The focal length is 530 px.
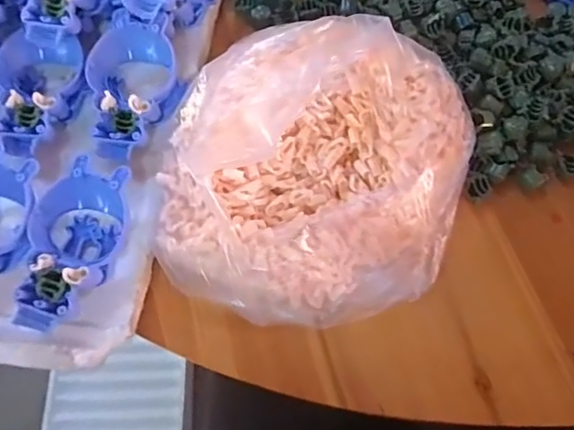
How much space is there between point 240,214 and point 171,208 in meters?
0.045

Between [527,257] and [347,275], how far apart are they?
12.6 cm

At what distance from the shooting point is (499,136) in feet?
1.185

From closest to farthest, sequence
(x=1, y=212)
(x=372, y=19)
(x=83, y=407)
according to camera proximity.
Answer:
(x=372, y=19), (x=1, y=212), (x=83, y=407)

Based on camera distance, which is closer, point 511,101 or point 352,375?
point 352,375

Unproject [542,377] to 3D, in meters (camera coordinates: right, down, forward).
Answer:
(0.161, 0.101, 0.329)

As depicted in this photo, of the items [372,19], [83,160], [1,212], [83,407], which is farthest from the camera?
[83,407]

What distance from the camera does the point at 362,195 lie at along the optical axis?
351mm

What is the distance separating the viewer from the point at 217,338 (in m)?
0.353

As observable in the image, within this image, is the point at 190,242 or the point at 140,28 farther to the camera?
the point at 140,28

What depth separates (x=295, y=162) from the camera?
1.204 ft

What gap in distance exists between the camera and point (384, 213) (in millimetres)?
337

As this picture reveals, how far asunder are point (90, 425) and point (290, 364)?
81.2 centimetres

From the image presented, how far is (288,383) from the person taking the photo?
342mm

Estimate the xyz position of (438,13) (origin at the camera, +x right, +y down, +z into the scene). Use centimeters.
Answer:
(11.8, -15.7, 39.2)

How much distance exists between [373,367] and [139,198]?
0.190 m

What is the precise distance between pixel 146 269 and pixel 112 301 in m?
0.029

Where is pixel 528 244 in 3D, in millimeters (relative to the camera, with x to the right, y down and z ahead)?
(169, 20, 360)

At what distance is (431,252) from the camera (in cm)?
34.0

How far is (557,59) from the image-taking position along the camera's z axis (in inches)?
14.64

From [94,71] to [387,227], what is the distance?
0.225 meters

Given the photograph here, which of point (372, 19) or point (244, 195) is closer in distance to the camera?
point (372, 19)

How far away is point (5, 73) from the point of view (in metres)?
0.375
